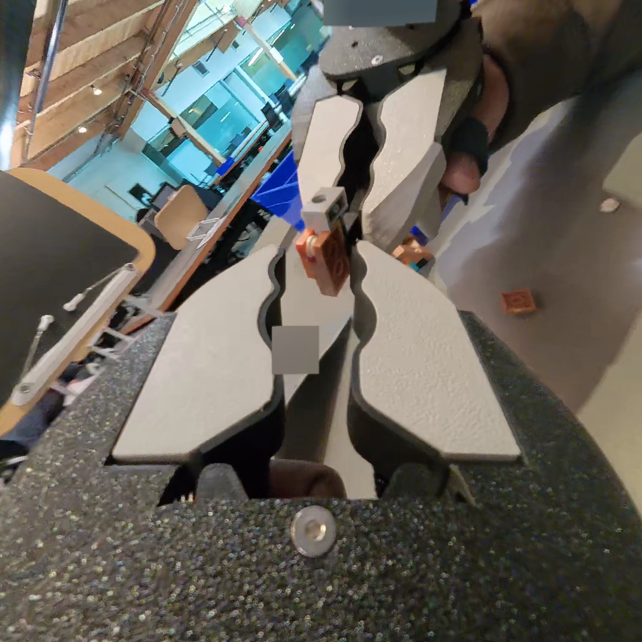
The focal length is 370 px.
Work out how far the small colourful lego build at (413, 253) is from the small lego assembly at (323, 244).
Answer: about 18.9 cm
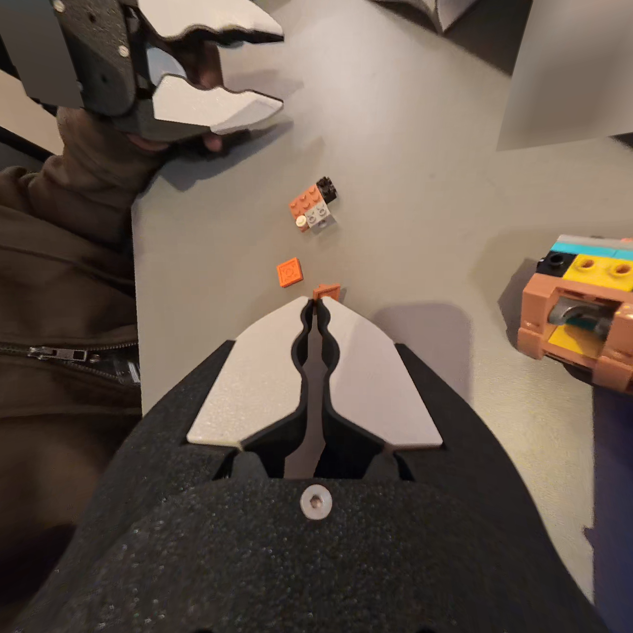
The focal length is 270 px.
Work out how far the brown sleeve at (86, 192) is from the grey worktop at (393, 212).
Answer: about 33.3 cm
